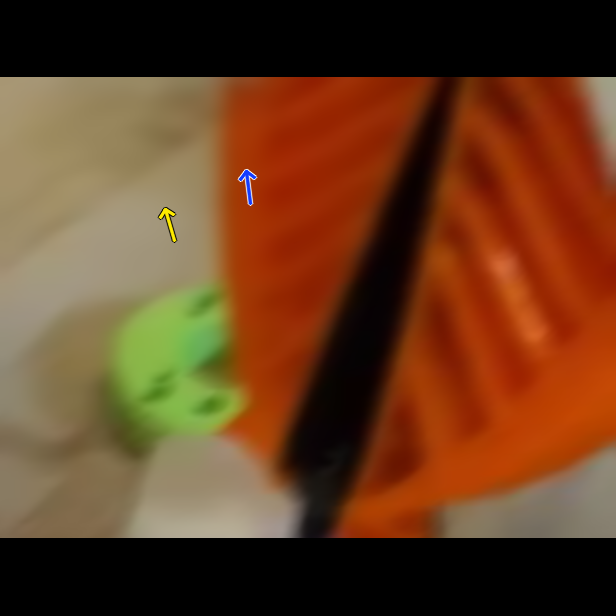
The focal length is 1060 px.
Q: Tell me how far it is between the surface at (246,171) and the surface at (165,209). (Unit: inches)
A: 13.4
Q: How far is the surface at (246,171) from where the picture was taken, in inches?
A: 6.6
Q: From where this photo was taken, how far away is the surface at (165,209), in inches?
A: 19.8
